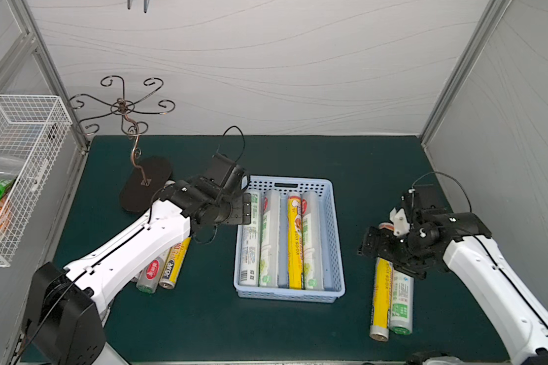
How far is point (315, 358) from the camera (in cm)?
80.6
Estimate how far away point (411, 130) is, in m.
1.281
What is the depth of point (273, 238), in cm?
95.0
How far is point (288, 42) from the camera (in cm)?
100.0
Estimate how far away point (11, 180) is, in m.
0.619
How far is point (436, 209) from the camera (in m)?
0.641
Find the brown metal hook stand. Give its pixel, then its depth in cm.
(141, 100), 88.2 cm
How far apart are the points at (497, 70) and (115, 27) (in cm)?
100.8
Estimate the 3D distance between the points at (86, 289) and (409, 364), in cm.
60.7
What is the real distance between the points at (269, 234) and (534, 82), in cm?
72.0
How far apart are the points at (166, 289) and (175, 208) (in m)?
0.420
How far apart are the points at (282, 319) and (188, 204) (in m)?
0.455
